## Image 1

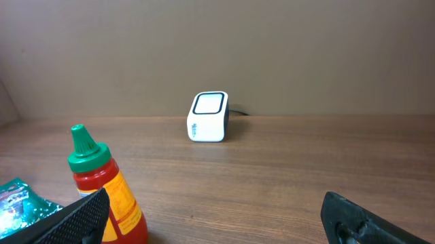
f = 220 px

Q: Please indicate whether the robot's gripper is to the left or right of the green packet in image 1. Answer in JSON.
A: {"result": "right"}
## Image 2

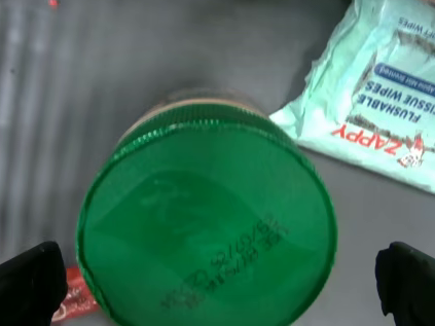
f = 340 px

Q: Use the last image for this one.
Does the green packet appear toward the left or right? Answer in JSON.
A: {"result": "right"}
